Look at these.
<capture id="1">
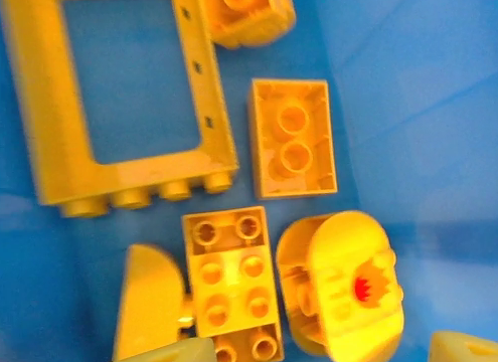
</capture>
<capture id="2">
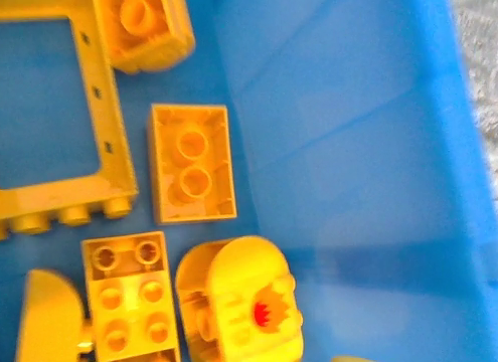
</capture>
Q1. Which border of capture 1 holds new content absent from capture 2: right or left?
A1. left

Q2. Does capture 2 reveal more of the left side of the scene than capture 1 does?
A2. no

